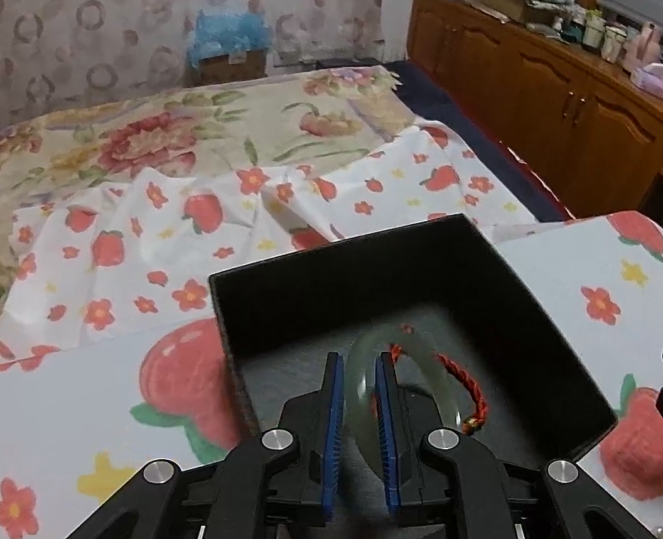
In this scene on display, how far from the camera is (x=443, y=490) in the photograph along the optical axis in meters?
0.066

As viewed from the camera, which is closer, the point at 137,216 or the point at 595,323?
the point at 595,323

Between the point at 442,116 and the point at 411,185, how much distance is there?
0.405 metres

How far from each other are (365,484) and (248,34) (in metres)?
1.835

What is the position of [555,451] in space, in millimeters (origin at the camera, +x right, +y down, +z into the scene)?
(105, 88, 147)

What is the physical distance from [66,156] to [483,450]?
1.091 metres

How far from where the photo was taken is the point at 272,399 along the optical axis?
0.177 m

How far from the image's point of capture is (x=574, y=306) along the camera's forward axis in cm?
22.3

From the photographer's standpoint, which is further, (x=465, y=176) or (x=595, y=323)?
(x=465, y=176)

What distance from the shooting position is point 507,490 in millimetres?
65

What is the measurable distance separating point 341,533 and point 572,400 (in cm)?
11.4

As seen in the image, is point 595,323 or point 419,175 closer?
point 595,323

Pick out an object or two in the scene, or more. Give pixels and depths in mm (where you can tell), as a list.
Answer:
- black box (544, 318): 147 mm
- table (48, 444)

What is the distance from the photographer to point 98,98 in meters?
1.491

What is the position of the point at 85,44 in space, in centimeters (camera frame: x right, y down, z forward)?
(-114.6, -101.0, 127.1)

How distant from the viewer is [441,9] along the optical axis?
156.3cm

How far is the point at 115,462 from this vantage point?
148 millimetres

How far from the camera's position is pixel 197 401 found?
175 mm
